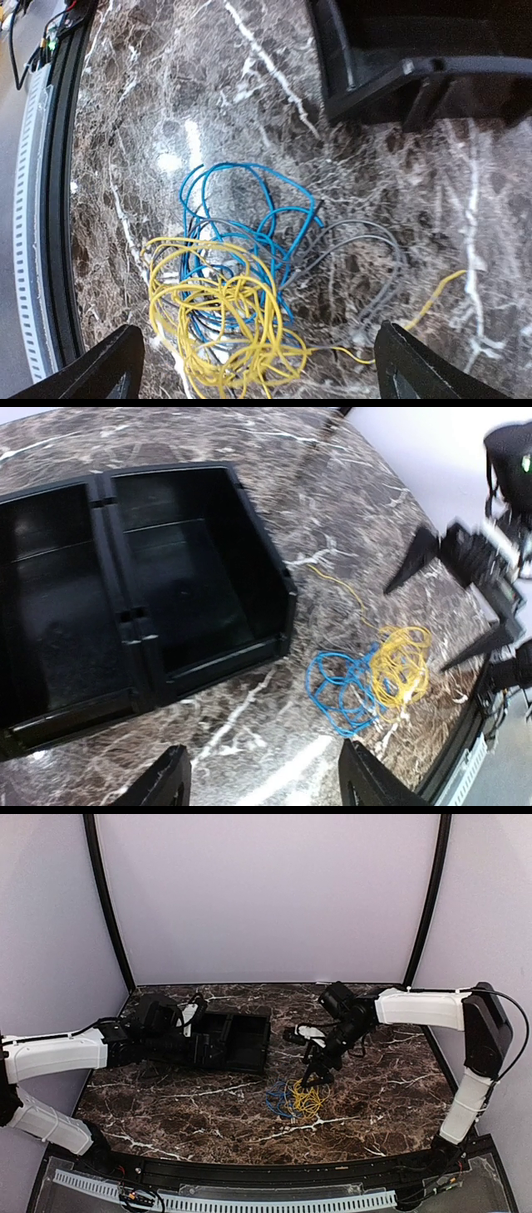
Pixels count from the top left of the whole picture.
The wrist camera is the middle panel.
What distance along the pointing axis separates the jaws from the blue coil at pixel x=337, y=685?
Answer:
approx. 16.9 centimeters
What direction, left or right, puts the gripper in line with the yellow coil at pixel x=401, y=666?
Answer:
right
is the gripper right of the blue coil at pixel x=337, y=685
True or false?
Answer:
false
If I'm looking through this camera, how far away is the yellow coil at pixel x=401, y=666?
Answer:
approx. 33.7 centimeters
